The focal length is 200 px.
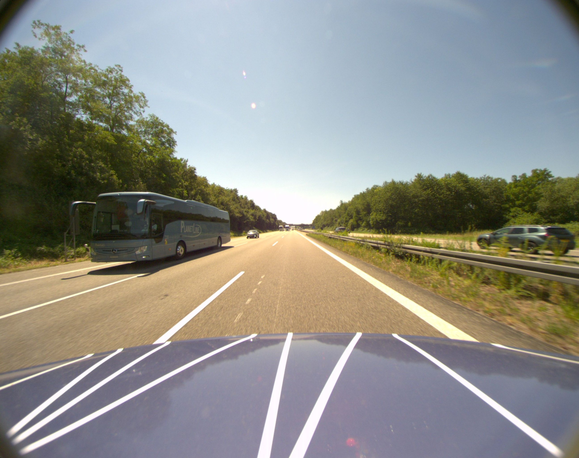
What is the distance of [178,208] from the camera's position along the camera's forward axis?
36.8 feet

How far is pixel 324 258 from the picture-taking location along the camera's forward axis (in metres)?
11.0

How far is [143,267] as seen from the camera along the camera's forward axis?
1009 centimetres

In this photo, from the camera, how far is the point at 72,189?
1746 centimetres

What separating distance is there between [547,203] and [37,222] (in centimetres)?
7730

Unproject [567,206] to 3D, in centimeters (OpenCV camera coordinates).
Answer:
(5665, -502, 4158)

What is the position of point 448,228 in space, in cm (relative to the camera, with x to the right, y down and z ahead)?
(4444, -81, 5714)

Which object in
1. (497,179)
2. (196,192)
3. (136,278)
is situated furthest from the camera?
(497,179)

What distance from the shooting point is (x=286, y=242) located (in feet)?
79.2

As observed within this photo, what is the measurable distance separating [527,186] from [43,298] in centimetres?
8005

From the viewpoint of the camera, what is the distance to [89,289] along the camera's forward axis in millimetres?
6324

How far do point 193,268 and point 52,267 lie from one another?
8.09m

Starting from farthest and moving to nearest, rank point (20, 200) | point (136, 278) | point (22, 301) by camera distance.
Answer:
point (20, 200)
point (136, 278)
point (22, 301)

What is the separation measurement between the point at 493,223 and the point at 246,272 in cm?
7890

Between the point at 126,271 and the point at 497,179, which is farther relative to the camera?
the point at 497,179

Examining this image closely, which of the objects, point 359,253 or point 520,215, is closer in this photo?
point 359,253

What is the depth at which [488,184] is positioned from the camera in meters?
59.3

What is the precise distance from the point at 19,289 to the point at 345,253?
44.6 feet

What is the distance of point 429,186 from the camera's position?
59.9 meters

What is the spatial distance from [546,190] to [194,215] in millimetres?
67346

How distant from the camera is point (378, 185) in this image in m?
73.8

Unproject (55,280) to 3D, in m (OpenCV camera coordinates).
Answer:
(-8.99, 1.88, 7.76)

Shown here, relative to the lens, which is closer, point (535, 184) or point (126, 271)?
point (126, 271)
